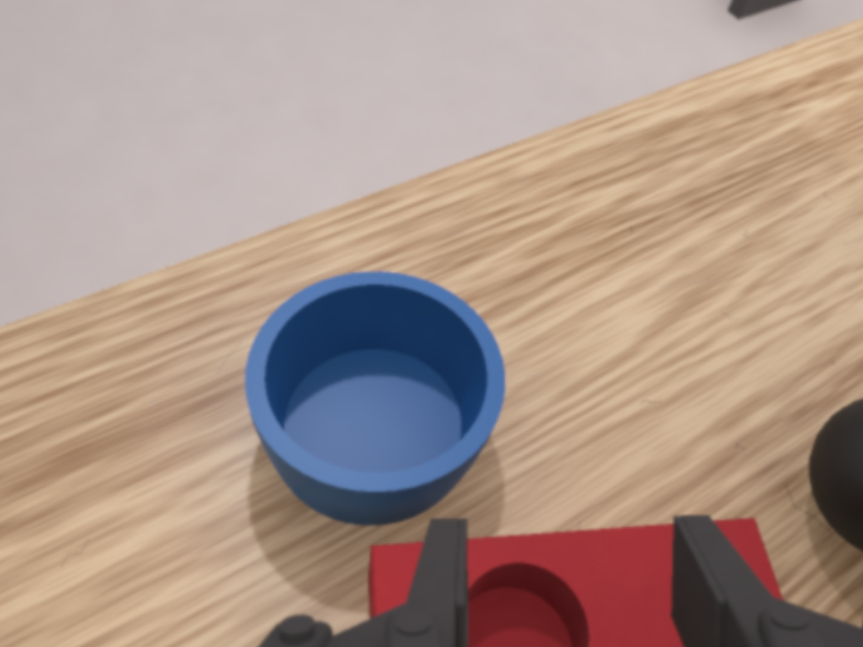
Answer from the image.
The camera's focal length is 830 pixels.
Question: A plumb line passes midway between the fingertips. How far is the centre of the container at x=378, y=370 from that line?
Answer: approximately 6.4 cm

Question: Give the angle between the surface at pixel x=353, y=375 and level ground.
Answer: approximately 0°

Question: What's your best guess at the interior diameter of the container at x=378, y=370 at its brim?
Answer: approximately 5.1 cm

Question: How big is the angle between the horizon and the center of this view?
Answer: approximately 54°

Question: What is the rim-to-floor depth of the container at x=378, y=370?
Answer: approximately 2.4 cm

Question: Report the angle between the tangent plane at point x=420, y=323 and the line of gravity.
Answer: approximately 8°

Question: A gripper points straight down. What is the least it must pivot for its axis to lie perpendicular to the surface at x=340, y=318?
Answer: approximately 82°

